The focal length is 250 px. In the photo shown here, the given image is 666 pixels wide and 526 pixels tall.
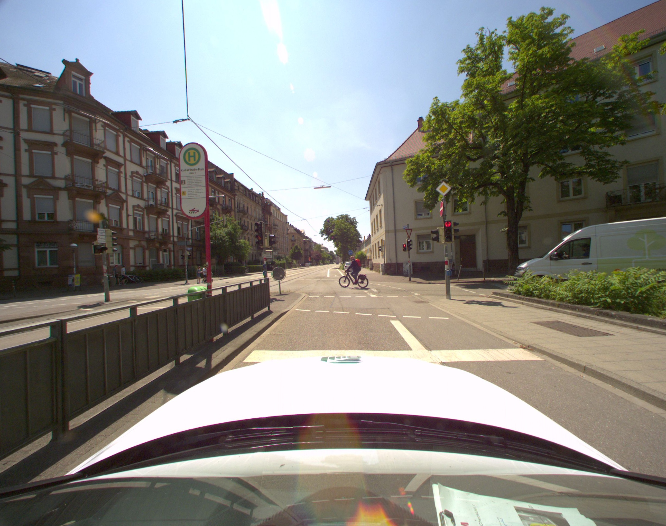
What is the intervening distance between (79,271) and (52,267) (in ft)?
5.54

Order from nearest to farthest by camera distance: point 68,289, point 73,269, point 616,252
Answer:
point 616,252
point 73,269
point 68,289

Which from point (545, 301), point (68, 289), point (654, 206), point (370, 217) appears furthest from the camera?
point (370, 217)

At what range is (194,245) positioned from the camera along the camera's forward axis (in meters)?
36.7

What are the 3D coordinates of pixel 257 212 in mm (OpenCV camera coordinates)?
(-20844, -12584, 64994)

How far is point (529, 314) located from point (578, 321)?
3.35 ft

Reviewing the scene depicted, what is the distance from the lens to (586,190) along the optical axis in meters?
16.4

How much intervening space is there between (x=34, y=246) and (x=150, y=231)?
31.3ft

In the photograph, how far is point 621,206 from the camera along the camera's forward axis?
14.7 metres

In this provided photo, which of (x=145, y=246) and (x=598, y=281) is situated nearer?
(x=598, y=281)

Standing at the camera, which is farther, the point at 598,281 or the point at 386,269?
the point at 386,269

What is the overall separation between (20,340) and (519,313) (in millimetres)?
11875

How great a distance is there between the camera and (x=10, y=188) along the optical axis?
19563 mm

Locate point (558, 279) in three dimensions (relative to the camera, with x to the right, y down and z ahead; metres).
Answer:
(7.14, 0.56, 8.05)

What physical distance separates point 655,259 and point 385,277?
14939 millimetres

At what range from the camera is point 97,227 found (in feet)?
73.3

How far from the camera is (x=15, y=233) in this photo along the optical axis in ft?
64.3

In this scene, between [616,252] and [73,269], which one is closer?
[616,252]

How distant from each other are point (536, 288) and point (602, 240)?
10.2ft

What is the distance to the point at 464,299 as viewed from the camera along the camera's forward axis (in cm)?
946

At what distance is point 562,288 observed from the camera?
6.96 m

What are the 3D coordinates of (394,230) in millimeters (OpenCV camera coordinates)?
(5205, -2858, 23004)

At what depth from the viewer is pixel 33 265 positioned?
65.6 feet
